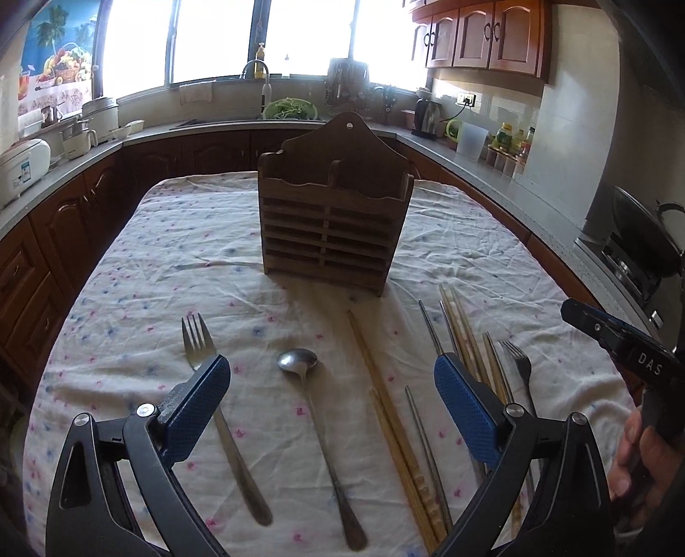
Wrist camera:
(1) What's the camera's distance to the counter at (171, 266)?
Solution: Around 0.296 metres.
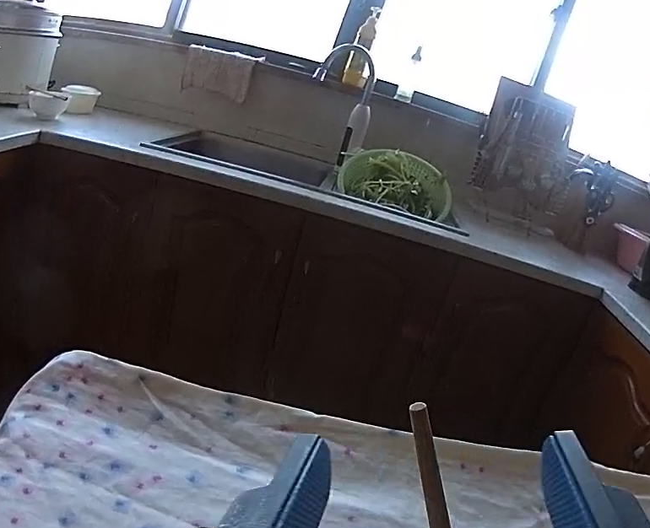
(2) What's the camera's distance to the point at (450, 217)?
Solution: Around 1.310 metres.
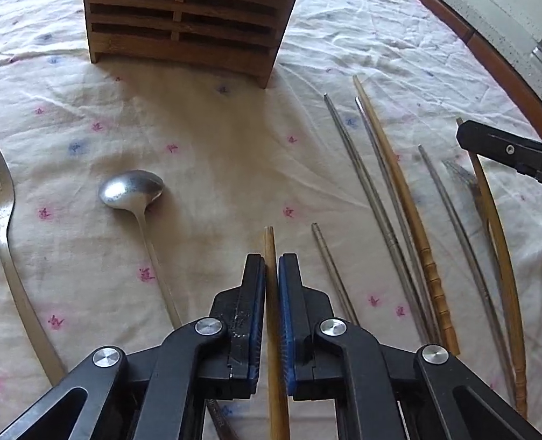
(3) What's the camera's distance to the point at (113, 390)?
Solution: Around 0.055 metres.
